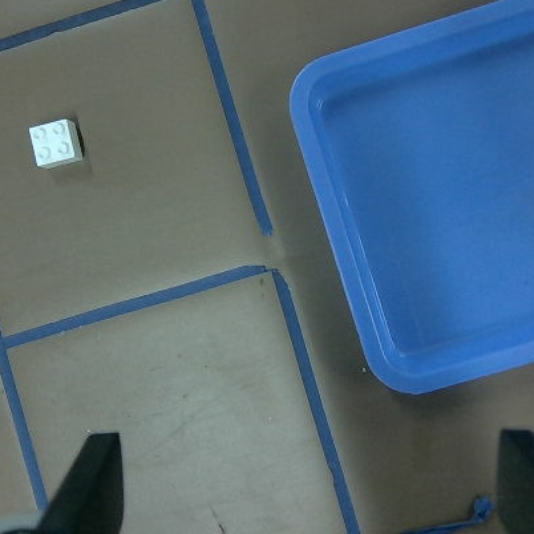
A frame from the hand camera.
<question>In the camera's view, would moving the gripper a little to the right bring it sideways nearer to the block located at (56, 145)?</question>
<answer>no</answer>
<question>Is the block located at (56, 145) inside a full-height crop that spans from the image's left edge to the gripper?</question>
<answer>yes</answer>
